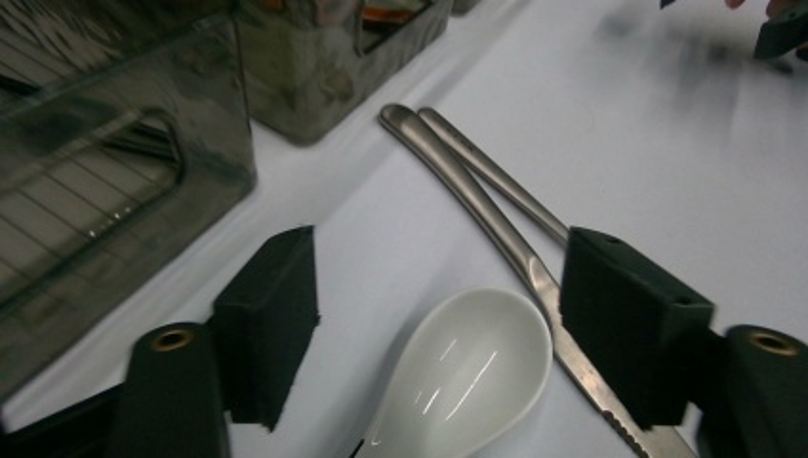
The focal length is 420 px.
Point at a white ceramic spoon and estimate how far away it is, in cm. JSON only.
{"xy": [469, 374], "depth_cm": 13.4}
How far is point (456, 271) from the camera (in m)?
0.17
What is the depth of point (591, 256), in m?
0.09
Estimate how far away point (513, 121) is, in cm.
23.0
